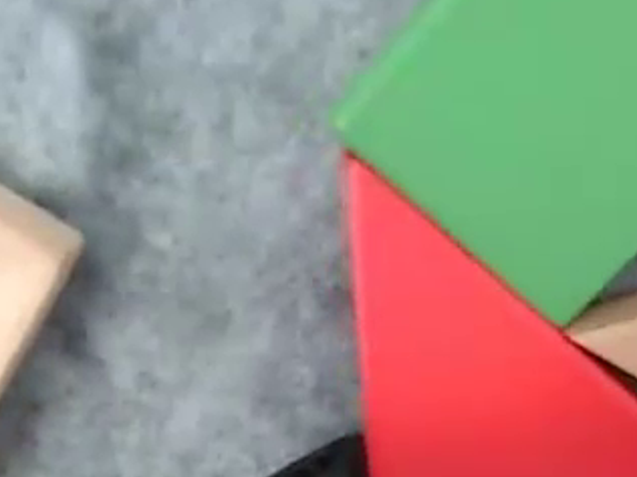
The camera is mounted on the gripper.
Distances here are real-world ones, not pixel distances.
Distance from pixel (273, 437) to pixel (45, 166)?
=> About 1.6 in apart.
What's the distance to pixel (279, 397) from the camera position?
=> That's 4.4 in.
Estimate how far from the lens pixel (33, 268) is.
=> I'd say 3.8 in.
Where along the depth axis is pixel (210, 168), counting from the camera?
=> Depth: 4.1 in.
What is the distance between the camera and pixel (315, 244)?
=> Maybe 4.2 in.
